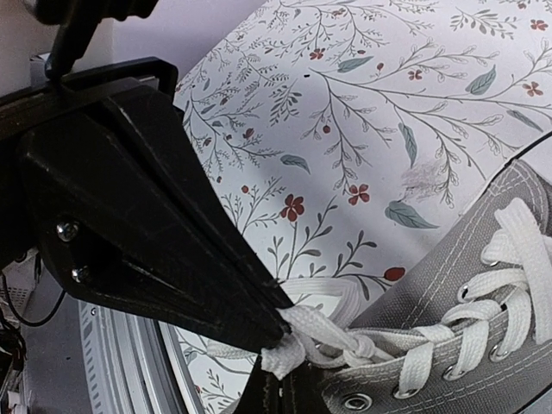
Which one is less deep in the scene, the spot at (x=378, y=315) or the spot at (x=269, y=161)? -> spot at (x=378, y=315)
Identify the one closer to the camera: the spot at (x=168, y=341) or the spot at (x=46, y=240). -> spot at (x=46, y=240)
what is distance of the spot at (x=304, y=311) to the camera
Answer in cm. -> 7.1
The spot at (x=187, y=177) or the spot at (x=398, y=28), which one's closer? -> spot at (x=187, y=177)
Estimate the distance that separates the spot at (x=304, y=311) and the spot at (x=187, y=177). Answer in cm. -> 4.5
